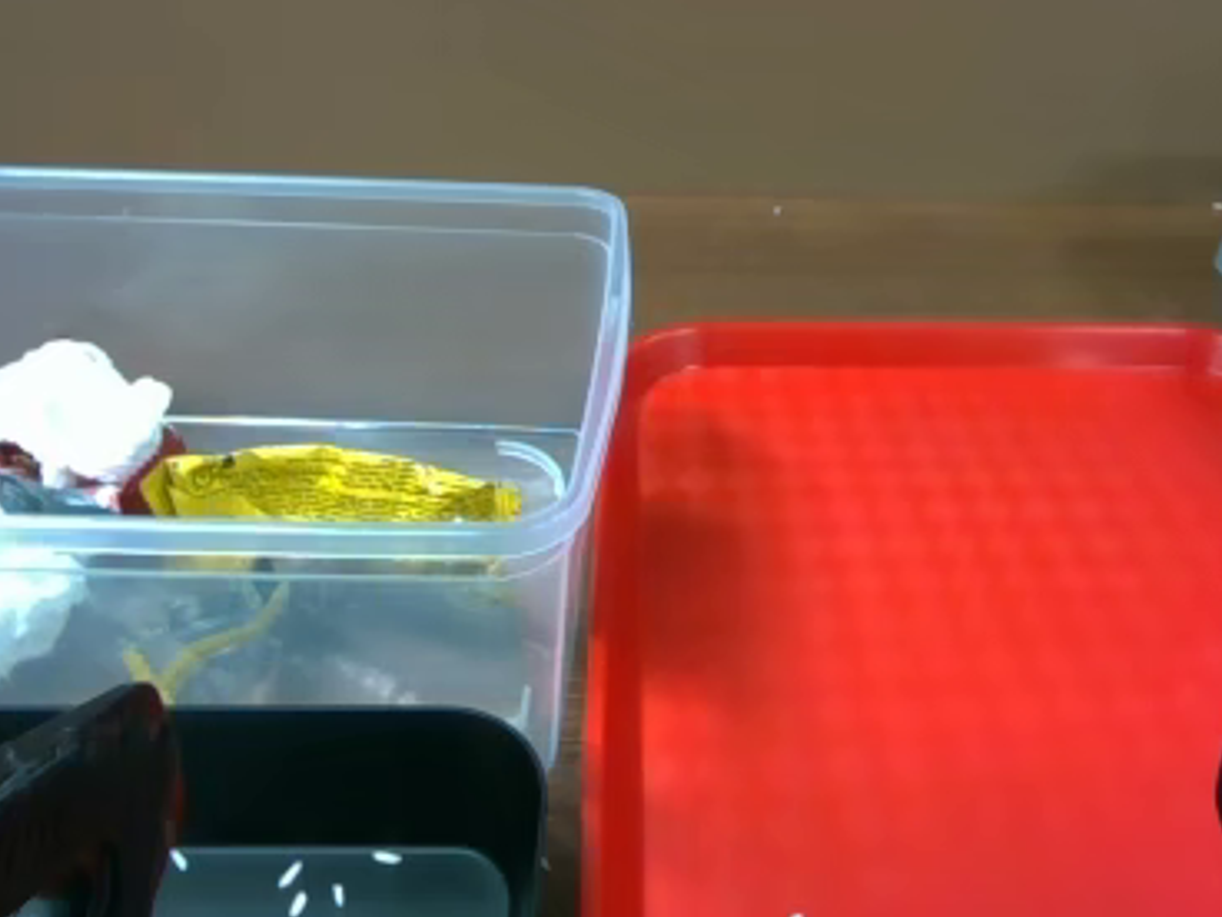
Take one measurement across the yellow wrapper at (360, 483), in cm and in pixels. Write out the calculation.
Real size ≈ 10.7 cm
Endpoints: (144, 483), (503, 483)
Apparent size = 503 - 144 = 359 px
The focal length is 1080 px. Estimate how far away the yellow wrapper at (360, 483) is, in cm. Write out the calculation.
Distance = focal length × real size / apparent size = 1080 × 10.7 / 359 = 32.2 cm
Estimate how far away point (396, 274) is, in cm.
38.4
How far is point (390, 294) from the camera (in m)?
0.388
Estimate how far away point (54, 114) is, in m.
0.573
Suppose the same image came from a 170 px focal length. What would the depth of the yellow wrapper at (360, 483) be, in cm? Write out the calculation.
Distance = focal length × real size / apparent size = 170 × 10.7 / 359 = 5.1 cm
